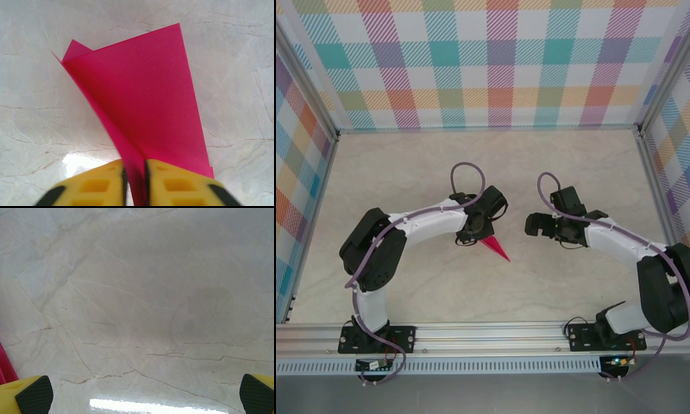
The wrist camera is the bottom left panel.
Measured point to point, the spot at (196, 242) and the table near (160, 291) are 1.5 in apart.
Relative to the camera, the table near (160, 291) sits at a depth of 5.3 in.
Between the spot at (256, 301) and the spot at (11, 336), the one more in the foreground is the spot at (256, 301).
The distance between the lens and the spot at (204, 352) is 4.9 in.
